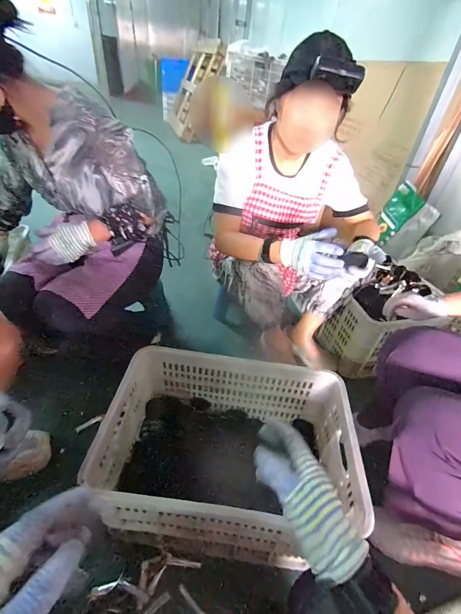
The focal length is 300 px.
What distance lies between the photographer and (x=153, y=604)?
621mm

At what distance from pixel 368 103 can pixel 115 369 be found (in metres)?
2.13

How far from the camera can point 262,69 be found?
2.28 meters

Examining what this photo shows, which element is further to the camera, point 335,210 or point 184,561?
point 335,210

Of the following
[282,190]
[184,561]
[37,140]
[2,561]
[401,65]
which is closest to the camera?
[2,561]

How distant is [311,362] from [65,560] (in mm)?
993

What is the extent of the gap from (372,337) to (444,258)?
0.84m

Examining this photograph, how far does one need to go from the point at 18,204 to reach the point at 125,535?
3.477 feet

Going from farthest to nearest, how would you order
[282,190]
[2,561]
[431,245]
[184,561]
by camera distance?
[431,245]
[282,190]
[184,561]
[2,561]

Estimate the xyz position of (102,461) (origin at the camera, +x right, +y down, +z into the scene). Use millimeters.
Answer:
(-261, 315, 615)

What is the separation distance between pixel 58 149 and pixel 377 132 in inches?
76.38

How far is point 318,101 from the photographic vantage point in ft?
2.43

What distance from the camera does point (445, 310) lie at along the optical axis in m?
0.84

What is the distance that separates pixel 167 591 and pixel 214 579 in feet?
0.33

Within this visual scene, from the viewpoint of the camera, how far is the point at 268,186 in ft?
3.15

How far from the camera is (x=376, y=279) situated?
124.1cm

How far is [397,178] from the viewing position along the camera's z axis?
151.8 centimetres

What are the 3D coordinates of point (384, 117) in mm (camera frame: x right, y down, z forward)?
(961, -1181, 1883)

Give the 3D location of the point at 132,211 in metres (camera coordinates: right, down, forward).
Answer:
(-0.269, -0.263, 0.830)

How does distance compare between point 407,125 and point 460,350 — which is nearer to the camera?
point 460,350

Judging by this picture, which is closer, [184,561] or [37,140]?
[184,561]

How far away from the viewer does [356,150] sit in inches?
80.13

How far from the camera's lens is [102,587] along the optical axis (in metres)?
0.62
